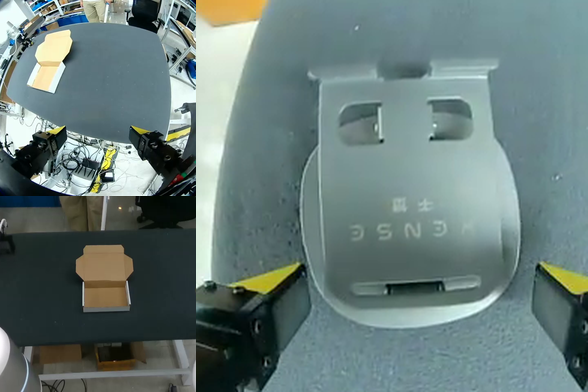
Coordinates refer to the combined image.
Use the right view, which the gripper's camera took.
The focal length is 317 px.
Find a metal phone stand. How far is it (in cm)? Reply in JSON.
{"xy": [407, 197], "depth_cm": 10.1}
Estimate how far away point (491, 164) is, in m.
0.104
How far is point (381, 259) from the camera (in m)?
0.098
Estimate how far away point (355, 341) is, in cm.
11.5
